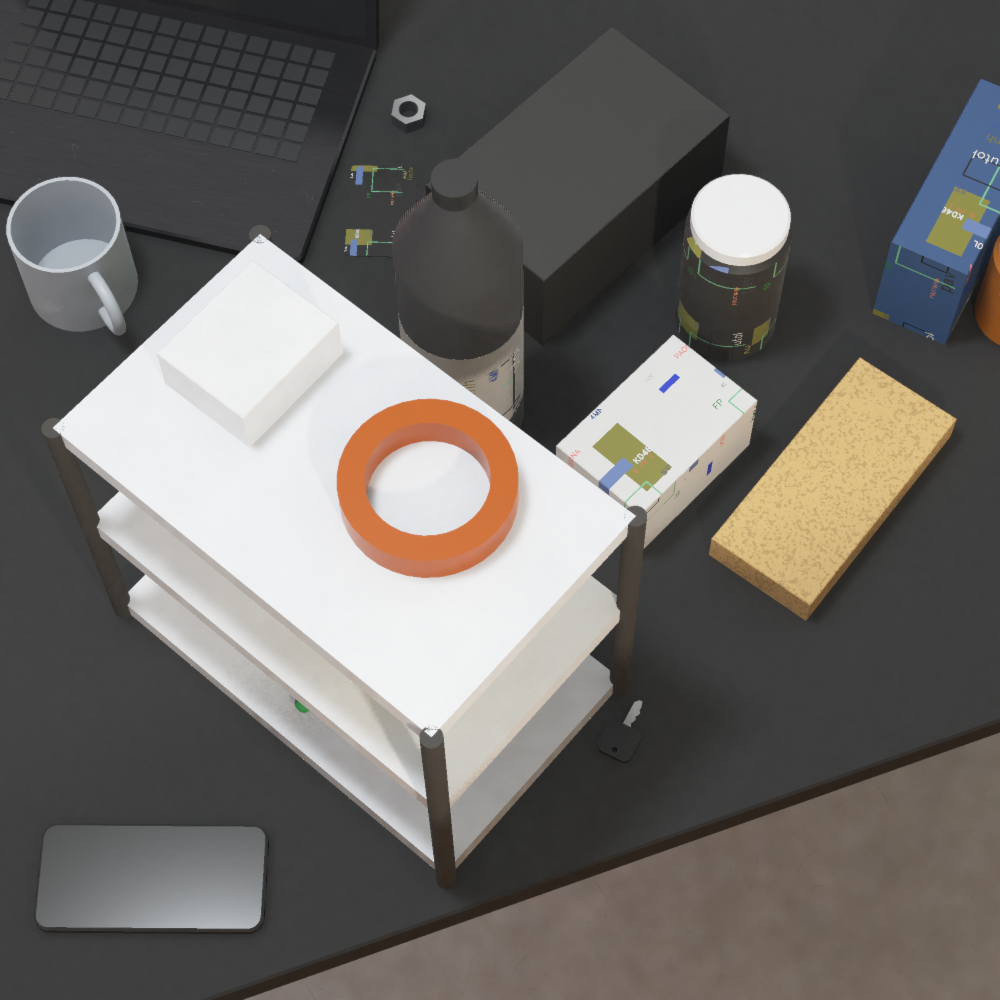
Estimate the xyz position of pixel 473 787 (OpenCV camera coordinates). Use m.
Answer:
(-0.018, 0.200, 1.574)

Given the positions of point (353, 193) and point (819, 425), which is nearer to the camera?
point (819, 425)

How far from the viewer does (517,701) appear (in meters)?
1.462

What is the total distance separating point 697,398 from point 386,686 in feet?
1.397

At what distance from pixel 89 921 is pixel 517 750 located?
1.035 ft

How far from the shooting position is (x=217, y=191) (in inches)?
71.01

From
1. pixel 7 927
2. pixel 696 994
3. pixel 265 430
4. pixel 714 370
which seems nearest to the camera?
pixel 265 430

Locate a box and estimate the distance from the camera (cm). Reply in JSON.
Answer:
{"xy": [250, 353], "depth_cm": 138.3}

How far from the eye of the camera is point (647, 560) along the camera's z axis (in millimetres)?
1669

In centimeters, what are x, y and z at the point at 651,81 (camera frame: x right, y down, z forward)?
(11.7, -32.2, 174.5)

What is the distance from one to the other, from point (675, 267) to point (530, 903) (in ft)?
2.875

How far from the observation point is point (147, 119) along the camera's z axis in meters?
1.834

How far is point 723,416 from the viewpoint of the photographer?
164.2 centimetres

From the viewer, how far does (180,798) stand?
1.590m

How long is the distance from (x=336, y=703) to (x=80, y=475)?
221 millimetres

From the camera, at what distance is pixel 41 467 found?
1.708 m

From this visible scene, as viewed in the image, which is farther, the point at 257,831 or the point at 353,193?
the point at 353,193

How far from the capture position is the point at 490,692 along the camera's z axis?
4.805 feet
